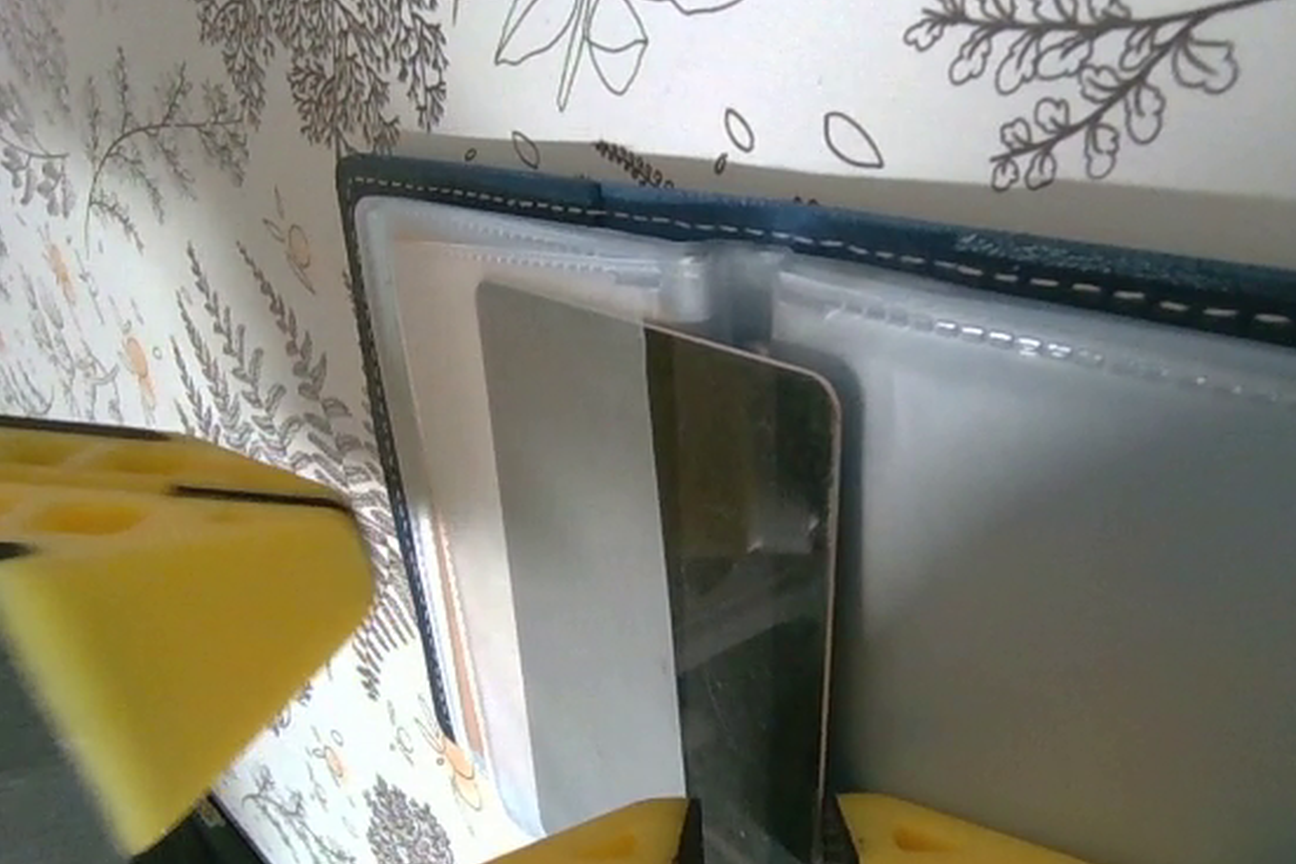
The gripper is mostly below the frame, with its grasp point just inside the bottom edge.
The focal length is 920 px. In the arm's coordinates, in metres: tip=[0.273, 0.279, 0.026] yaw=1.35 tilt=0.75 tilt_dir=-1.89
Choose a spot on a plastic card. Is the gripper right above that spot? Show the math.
Plastic card: at (743, 606)
Going straight down, the gripper lands at: (788, 818)
Offset right in the image ≈ -0.005 m
Offset up in the image ≈ 0.023 m
Image right, in the arm's axes = (cos(yaw), sin(yaw)) = (cos(1.35), sin(1.35)) = (0.219, 0.976)
Image up, in the arm's axes = (-sin(yaw), cos(yaw)) = (-0.976, 0.219)
Move = offset right · image right + offset up · image up = -0.005 · (0.219, 0.976) + 0.023 · (-0.976, 0.219) = (-0.024, 0.000) m
New position = tip + move = (0.273, 0.279) + (-0.024, 0.000) = (0.249, 0.279) m
Distance to move = √((-0.024)² + 0.000²) = 0.024 m
Lined up (within 0.02 m)? 0.024 ≥ 0.02, so no
